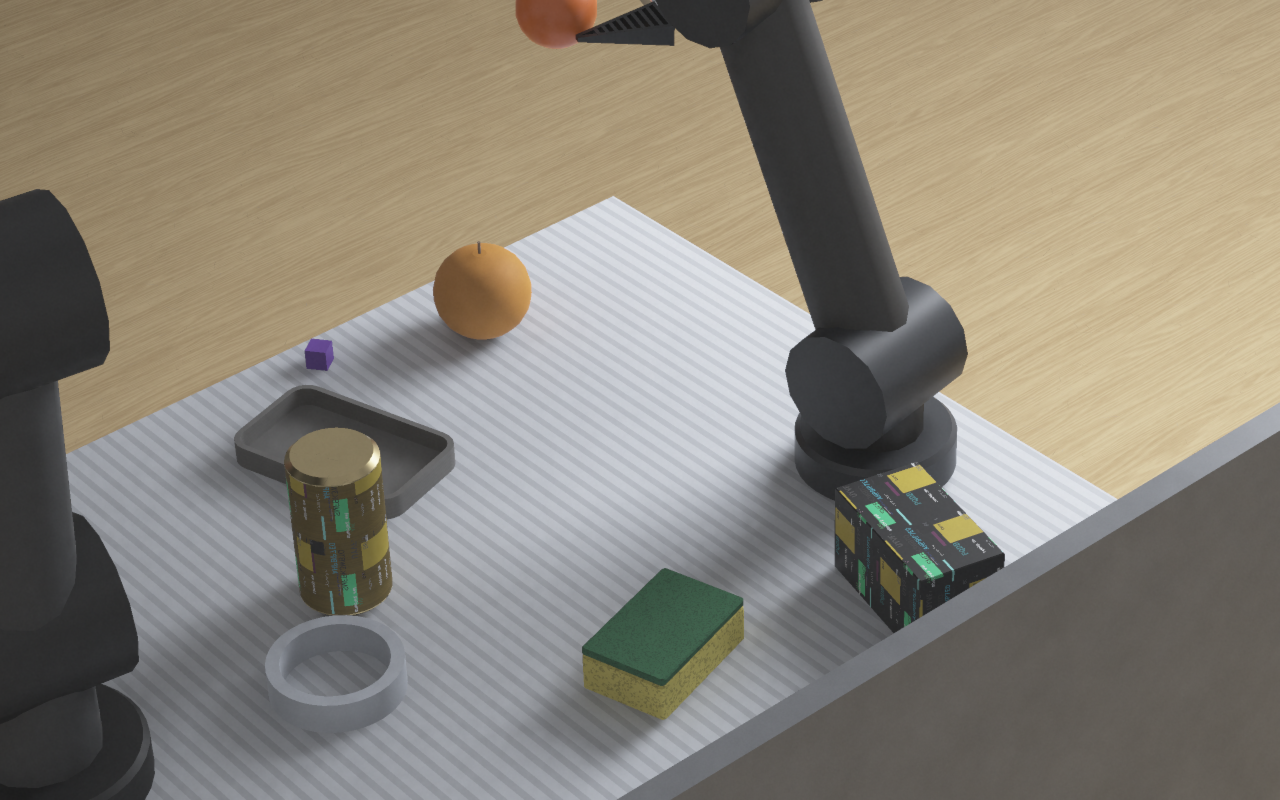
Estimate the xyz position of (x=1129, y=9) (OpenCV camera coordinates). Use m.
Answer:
(0.677, -0.540, 4.402)

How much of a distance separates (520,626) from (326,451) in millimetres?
183

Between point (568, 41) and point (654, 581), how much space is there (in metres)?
0.422

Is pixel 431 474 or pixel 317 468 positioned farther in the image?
pixel 431 474

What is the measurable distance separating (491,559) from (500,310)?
263 millimetres

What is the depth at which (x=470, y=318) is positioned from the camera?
2.472m

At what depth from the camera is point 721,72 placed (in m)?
4.295

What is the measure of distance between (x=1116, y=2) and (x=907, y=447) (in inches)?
87.85

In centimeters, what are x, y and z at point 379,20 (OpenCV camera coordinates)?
(-36.4, -53.0, 444.4)

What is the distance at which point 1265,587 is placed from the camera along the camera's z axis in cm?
207.7

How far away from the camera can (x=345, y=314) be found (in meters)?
3.844

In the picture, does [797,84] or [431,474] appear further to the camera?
[431,474]

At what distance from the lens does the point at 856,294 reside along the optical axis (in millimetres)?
2255

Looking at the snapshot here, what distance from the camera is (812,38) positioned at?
220.6 centimetres

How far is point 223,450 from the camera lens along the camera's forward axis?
7.876 feet

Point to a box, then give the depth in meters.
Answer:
(908,544), 2.167 meters

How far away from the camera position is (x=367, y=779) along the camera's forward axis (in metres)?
2.096

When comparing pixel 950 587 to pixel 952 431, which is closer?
pixel 950 587

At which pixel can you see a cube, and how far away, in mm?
(319, 354), 2474 mm
